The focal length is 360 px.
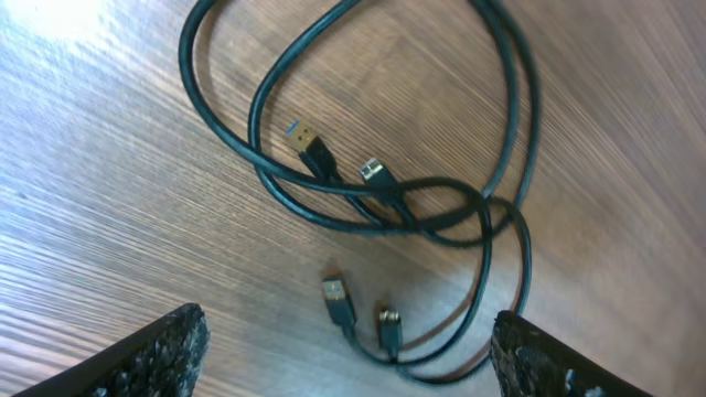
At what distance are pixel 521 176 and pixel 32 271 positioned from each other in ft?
0.93

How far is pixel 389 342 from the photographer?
23.4 centimetres

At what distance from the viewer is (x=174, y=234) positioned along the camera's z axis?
7.15 inches

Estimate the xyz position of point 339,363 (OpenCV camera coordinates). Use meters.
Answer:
(-0.010, 0.107, 0.233)

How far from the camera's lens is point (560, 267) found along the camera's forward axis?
0.28 metres

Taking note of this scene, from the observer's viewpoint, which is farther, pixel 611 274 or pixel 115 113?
pixel 611 274

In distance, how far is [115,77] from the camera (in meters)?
0.16

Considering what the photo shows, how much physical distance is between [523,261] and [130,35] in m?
0.28

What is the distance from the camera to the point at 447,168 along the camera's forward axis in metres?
0.23

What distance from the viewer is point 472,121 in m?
0.22

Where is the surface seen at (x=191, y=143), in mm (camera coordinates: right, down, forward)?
(-79, -27, 174)

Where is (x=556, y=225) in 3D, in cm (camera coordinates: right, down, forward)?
(15.3, 2.0, 26.9)

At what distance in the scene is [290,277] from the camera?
20.8 centimetres

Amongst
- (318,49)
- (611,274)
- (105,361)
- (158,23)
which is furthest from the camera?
(611,274)

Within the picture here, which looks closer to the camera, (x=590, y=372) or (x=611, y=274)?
(x=590, y=372)

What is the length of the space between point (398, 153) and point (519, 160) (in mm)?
91

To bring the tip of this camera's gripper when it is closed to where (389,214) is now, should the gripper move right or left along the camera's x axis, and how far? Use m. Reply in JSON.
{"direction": "right", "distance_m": 0.023}

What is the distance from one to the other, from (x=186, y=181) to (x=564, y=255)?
10.77 inches

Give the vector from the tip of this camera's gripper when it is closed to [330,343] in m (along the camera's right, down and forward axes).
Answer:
(-0.014, 0.058, 0.132)

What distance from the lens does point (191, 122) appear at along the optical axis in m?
0.17

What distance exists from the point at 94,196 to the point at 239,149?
0.232ft

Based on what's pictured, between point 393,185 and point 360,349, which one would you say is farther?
point 360,349

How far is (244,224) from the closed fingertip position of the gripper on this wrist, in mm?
115

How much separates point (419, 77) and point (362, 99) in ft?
0.12

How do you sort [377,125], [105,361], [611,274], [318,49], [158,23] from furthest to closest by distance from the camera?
[611,274] > [377,125] > [318,49] > [158,23] > [105,361]

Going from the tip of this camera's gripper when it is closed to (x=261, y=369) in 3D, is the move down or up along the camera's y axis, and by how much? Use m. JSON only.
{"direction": "down", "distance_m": 0.070}

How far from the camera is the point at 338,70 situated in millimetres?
189
